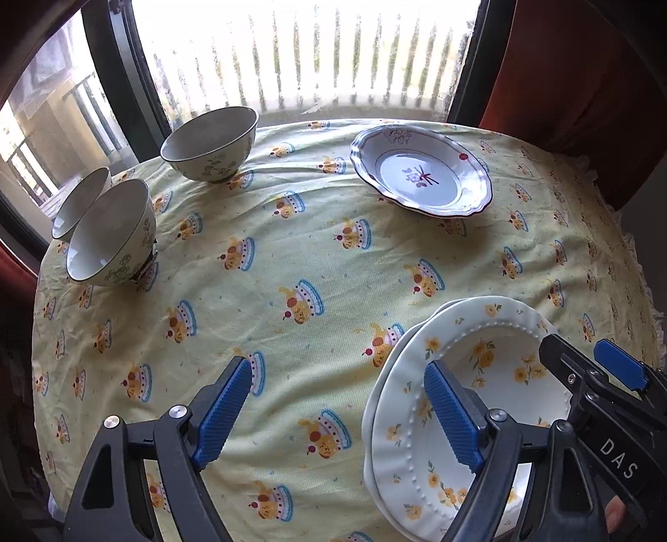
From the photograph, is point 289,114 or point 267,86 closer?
point 267,86

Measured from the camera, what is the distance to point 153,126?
0.37 m

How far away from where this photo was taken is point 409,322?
0.21 m

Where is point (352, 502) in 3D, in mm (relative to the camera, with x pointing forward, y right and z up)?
(151, 13, -167)

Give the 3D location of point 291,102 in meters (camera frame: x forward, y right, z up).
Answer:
(1.567, -0.343, 1.454)

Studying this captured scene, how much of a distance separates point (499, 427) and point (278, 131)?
418 millimetres

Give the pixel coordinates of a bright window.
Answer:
(308, 54)

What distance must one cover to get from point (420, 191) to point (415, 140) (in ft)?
0.32

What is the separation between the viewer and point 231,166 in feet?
0.82

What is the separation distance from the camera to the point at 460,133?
0.36 m

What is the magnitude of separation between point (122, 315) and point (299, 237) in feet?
0.71

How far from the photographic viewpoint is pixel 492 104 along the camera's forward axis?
0.35 meters

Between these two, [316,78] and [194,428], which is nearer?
[194,428]

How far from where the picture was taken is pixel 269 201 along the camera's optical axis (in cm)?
26.8

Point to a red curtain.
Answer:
[575, 84]

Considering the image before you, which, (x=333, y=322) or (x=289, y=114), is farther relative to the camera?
(x=289, y=114)

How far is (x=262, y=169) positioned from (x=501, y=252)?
1.014 ft

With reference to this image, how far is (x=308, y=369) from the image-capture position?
0.644 ft

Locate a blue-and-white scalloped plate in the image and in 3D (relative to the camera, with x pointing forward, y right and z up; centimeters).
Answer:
(421, 171), at (29.2, 11.0, 15.4)

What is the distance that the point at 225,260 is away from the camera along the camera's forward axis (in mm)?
234
